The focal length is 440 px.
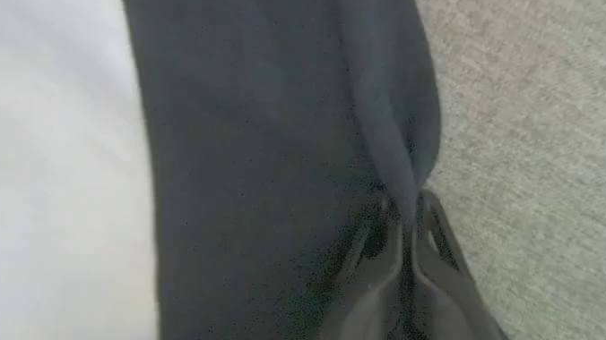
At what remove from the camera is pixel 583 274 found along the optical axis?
103mm

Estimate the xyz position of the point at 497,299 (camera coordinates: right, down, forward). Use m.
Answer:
(0.049, 0.033, 0.105)

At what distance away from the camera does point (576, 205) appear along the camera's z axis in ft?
0.333

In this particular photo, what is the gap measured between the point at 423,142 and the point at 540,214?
36 mm

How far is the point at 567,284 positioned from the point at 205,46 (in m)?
0.106

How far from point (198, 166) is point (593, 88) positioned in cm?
9.8

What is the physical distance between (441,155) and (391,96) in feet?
0.065

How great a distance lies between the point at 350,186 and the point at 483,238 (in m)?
0.036

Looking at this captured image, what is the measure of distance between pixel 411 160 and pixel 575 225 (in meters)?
0.047

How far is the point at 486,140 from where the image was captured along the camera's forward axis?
0.103m

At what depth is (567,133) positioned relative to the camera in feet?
0.331

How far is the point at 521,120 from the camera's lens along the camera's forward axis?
0.334 feet

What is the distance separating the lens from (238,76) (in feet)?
0.345

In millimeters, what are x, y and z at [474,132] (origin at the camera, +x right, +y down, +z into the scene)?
(42, -9, 103)

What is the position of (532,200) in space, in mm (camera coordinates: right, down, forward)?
(57, 8, 103)

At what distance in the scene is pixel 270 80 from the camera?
10.6cm

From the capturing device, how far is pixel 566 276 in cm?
10.3

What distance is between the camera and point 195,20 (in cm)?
10.6
